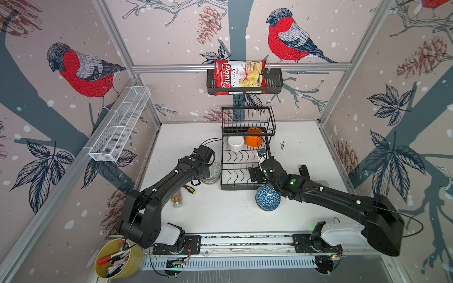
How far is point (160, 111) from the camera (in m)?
1.210
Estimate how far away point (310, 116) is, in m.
1.242
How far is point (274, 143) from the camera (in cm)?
111.8
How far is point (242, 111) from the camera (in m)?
1.215
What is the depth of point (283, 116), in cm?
126.3
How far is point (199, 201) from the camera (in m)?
0.887
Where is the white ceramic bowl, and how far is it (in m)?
(234, 143), 1.022 m
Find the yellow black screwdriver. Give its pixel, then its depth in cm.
(189, 189), 89.4 cm
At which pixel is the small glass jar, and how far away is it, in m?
(176, 199), 0.837 m
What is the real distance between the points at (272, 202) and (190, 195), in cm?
41.7
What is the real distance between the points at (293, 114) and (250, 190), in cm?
63.7
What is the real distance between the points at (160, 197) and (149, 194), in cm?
2.8
